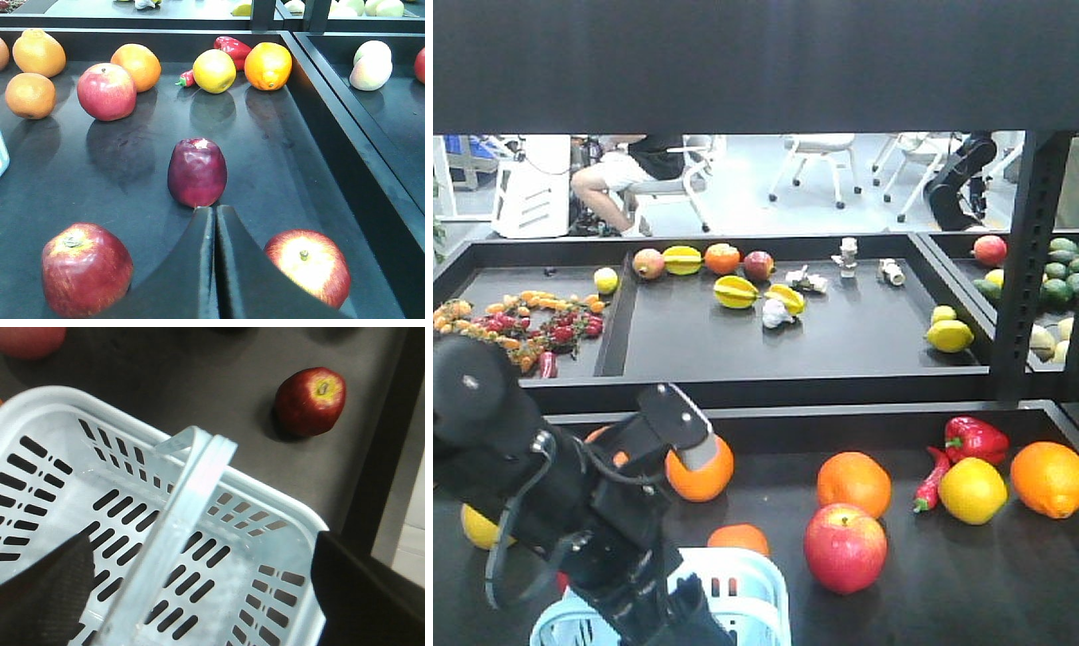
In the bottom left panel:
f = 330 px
The dark red apple at pixel column 311, row 400 closer than 64 cm to the fingertips? Return a boolean. true
Give the depth of the pale blue basket at pixel column 60, row 413 relative to the camera. Tell me briefly. It's roughly 26.0 cm from the lens.
How far should the hand move laterally to line up with the pale blue basket at pixel column 60, row 413? Tell me briefly. 11.0 cm left or so.
